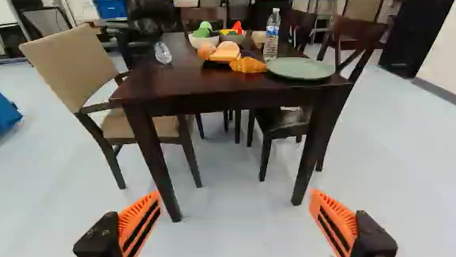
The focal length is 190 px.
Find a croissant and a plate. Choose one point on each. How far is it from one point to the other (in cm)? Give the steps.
Croissant: at (248, 65), depth ≈ 68.4 cm
Plate: at (303, 69), depth ≈ 71.7 cm
Difference in the image plane ≈ 21.1 cm
Depth difference = 71.7 - 68.4 = 3.3 cm
Distance = √(difference in the image plane² + depth difference²) = √(21.1² + 3.3²) = 21.4 cm
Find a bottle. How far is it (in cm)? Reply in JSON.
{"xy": [274, 20], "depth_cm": 75.2}
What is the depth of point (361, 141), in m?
1.566
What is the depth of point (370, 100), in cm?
217.9
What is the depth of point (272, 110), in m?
1.068
